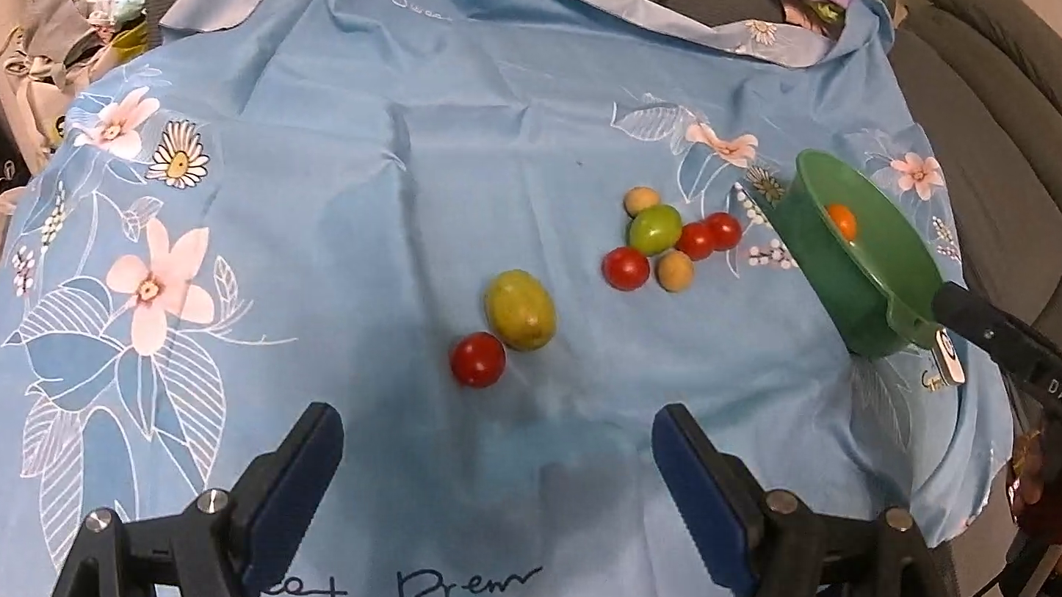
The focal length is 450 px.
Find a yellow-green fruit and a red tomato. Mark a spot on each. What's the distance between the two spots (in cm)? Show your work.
Yellow-green fruit: at (520, 310), depth ~ 22.8 cm
Red tomato: at (479, 357), depth ~ 21.4 cm
Offset across the image ~ 3.0 cm
Depth offset = 22.8 - 21.4 = 1.4 cm
Straight-line distance = sqrt(offset across the image**2 + depth offset**2) = sqrt(3.0**2 + 1.4**2) = 3.3 cm
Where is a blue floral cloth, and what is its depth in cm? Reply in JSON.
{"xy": [275, 214], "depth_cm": 25.5}
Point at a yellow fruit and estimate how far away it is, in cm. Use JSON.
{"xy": [638, 198], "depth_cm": 31.8}
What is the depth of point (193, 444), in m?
0.166
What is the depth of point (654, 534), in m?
0.176
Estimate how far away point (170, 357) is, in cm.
18.9
